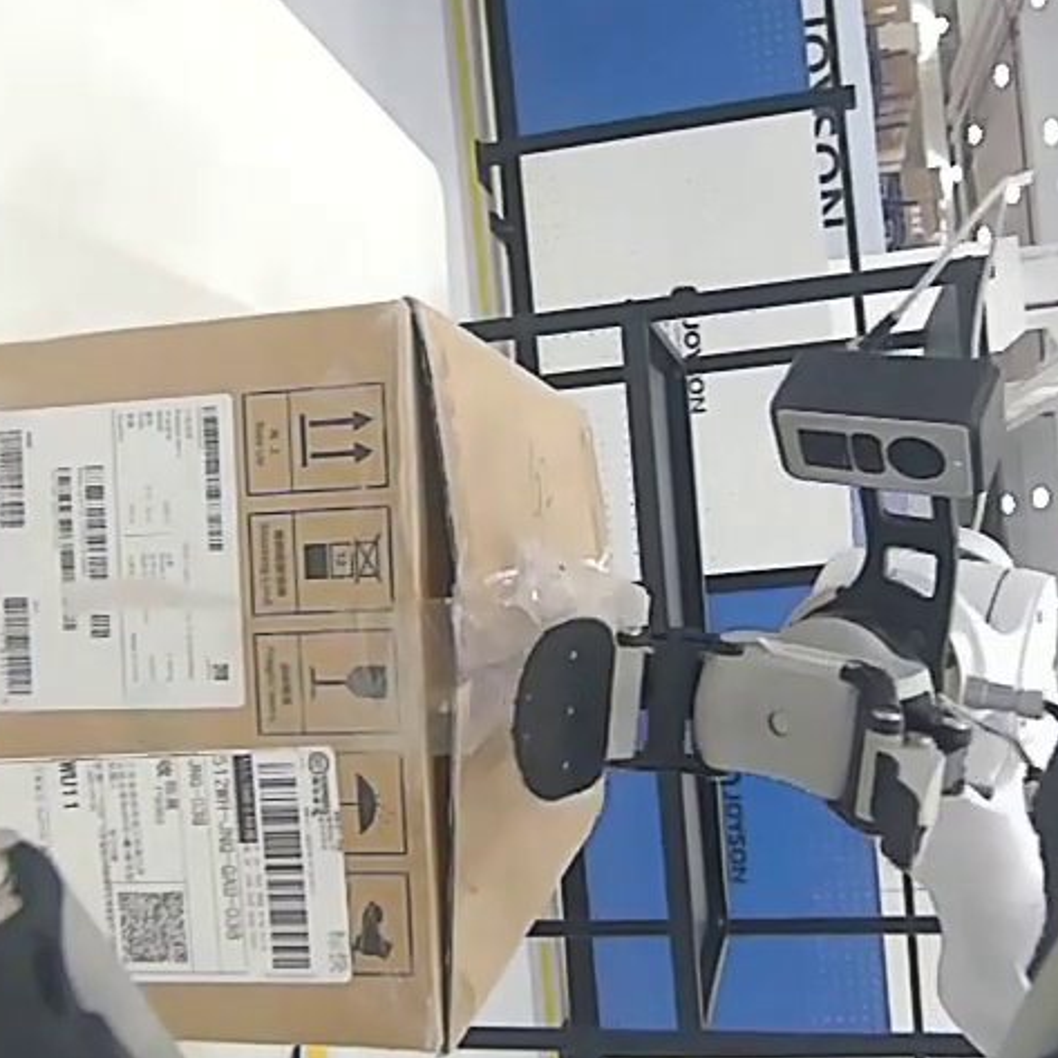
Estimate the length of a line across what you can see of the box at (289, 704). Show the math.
Physical span ≈ 23.0 cm
Edges: (274, 316), (303, 1040)
Span in pixels = √((303 - 274)² + (1040 - 316)²) = 725 px
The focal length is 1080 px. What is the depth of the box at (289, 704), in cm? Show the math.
Distance from the camera = focal length × physical span / span in pixels = 1080 × 23.0 / 725 = 34.3 cm
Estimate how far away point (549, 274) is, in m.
3.374
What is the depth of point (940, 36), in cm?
516.0
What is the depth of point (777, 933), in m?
1.509
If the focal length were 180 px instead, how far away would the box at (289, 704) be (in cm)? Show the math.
Distance from the camera = focal length × physical span / span in pixels = 180 × 23.0 / 725 = 5.7 cm
